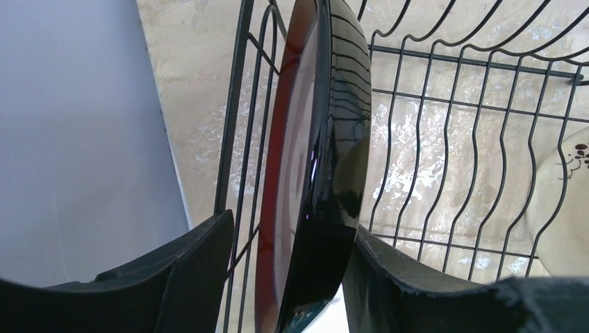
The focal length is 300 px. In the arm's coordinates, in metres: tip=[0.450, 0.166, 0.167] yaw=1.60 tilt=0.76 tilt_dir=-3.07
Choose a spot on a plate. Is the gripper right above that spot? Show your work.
Plate: pixel (563, 244)
Where the gripper would land: (296, 179)
Offset right in the picture ≈ 0.239 m
Offset up in the picture ≈ -0.050 m
Picture right, in the arm's axes = (cos(yaw), sin(yaw)) = (cos(1.60), sin(1.60)) = (-0.029, 1.000)
Picture up, in the arm's axes = (-sin(yaw), cos(yaw)) = (-1.000, -0.029)
Move = offset right × picture right + offset up × picture up = 0.239 × (-0.029, 1.000) + (-0.050) × (-1.000, -0.029) = (0.043, 0.240) m
New position = tip + move = (0.450, 0.166) + (0.043, 0.240) = (0.493, 0.406) m
Length of the move = √(0.043² + 0.240²) = 0.244 m
Lined up (within 0.02 m)? 0.244 ≥ 0.02, so no
